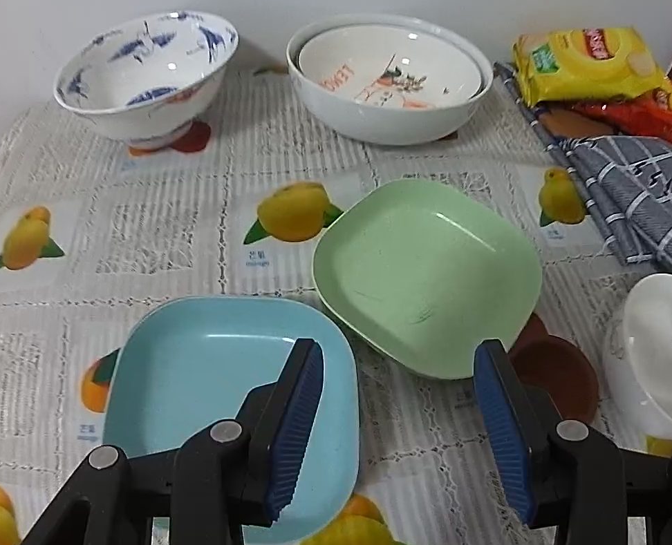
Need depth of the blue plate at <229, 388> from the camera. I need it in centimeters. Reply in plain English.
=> The picture puts the blue plate at <229, 388> at a depth of 24.8 cm.
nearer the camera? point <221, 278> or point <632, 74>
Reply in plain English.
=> Measured from the camera, the closer of point <221, 278> and point <632, 74> is point <221, 278>.
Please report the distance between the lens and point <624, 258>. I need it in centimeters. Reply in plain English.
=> The camera's distance to point <624, 258> comes out to 30.7 cm.
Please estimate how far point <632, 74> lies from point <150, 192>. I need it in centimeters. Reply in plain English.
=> As the crow flies, point <632, 74> to point <150, 192> is 50.9 cm.
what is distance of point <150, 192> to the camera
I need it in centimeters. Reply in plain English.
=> Point <150, 192> appears at a camera distance of 34.0 cm.
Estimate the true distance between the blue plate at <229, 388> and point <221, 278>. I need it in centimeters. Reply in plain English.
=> Going straight from the blue plate at <229, 388> to point <221, 278> covers 8.3 cm.
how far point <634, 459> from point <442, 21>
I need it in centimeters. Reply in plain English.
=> Measured in 3D, the distance from point <634, 459> to point <442, 21> is 50.5 cm.
